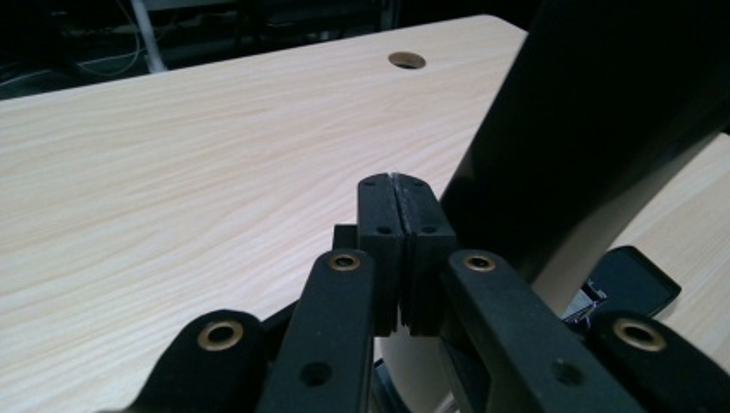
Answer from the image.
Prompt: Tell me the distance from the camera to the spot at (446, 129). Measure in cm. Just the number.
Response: 38.6

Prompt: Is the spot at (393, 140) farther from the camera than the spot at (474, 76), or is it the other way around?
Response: spot at (474, 76)

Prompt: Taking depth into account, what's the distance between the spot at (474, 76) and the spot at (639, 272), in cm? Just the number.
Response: 30.2

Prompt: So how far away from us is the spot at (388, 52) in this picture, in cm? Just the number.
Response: 49.7

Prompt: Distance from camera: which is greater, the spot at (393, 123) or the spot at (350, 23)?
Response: spot at (350, 23)

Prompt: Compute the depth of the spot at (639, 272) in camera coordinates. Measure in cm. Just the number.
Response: 26.6

